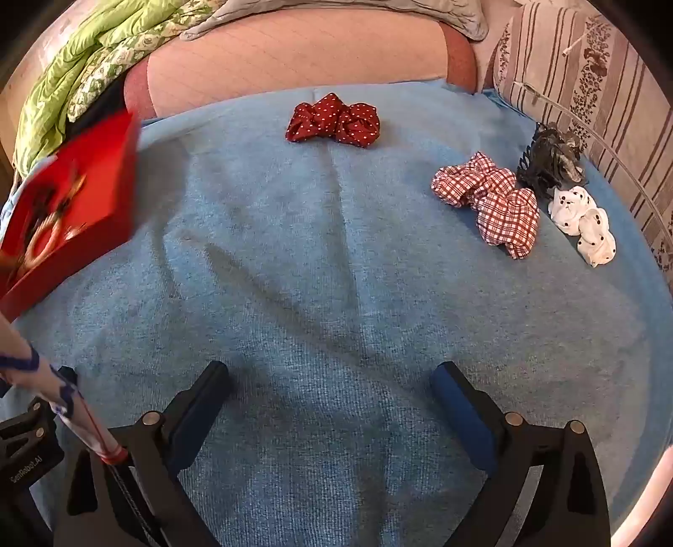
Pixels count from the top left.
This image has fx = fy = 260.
range offset the spot at pixel column 213, row 134 behind the spot at pixel column 269, row 476 (centimeters) ... 16.3
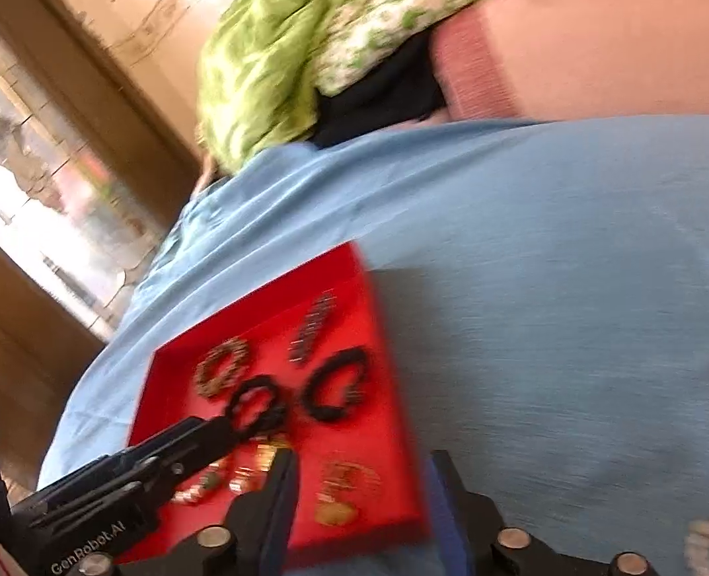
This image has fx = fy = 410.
range offset the spot at pixel column 90, row 87 behind the spot at pixel column 386, row 482 (centimeters) ... 68.1
